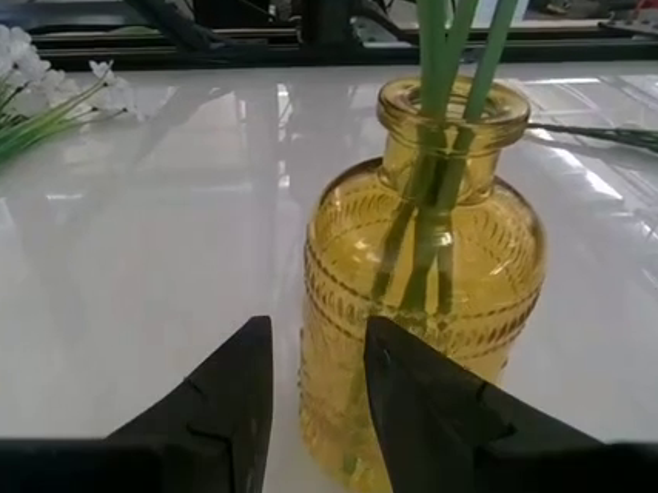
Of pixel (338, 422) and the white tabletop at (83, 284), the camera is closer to pixel (338, 422).
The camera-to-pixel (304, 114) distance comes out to 423 mm.
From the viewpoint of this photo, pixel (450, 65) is 113 mm away.
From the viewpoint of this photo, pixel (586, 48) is 562 mm away.
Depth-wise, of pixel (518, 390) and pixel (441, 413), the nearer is pixel (441, 413).
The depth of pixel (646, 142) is 403 mm.
